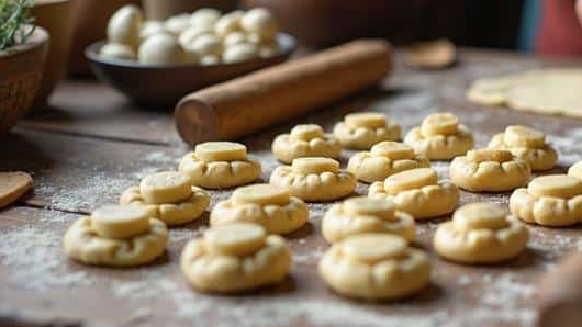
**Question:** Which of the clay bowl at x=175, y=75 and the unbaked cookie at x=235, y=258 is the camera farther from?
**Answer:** The clay bowl

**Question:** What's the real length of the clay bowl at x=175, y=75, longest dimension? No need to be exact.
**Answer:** Approx. 0.2 m

